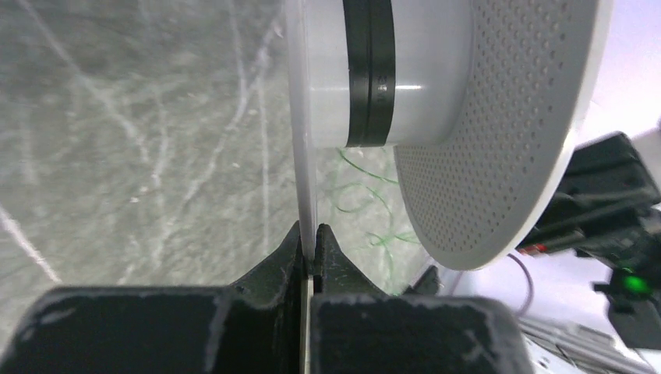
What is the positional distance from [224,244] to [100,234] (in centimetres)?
10.5

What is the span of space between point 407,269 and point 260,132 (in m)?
0.38

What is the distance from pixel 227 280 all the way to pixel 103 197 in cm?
13.9

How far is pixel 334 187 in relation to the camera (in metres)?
0.43

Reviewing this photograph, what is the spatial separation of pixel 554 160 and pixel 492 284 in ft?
2.74

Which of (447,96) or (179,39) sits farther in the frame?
(179,39)

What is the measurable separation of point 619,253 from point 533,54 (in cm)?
26.4

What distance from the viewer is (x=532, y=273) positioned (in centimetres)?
74.7

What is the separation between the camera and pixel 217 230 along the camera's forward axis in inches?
12.58

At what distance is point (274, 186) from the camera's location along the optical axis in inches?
14.22

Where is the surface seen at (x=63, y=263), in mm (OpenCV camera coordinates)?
(-189, 53, 237)

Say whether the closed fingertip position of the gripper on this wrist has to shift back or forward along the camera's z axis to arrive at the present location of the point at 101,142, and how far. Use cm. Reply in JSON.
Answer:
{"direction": "forward", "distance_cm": 9.4}

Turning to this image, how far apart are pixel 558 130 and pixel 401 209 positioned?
0.45 meters

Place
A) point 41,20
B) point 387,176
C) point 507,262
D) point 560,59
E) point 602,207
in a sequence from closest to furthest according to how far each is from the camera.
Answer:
point 560,59
point 41,20
point 602,207
point 387,176
point 507,262

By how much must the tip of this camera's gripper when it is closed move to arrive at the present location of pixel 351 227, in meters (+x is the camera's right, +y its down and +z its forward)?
(0.037, 0.036, 0.316)

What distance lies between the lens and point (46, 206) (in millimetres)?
226

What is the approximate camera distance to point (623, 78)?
1.582 feet

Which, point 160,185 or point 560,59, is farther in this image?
point 160,185

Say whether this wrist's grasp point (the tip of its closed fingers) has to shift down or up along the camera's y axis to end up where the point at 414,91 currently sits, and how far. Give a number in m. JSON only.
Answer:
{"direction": "up", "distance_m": 0.061}

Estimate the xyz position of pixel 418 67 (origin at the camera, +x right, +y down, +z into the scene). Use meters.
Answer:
(0.039, -0.053, 0.147)

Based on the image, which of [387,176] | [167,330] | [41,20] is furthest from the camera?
[387,176]

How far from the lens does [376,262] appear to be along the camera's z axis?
1.715 ft

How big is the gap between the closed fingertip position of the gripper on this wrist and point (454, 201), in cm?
6.7

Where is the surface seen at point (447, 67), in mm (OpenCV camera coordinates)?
(52, -53, 146)

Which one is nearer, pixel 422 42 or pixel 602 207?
pixel 422 42

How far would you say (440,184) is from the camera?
170 millimetres

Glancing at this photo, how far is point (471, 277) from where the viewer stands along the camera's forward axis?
0.82 meters
